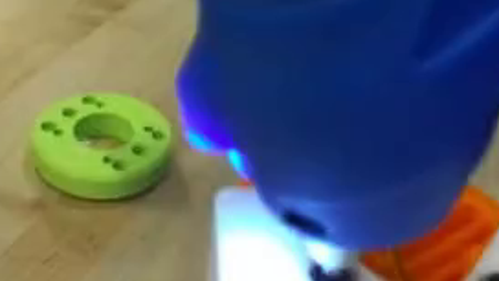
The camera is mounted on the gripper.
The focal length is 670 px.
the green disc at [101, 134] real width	85 millimetres.
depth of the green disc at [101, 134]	440 millimetres.
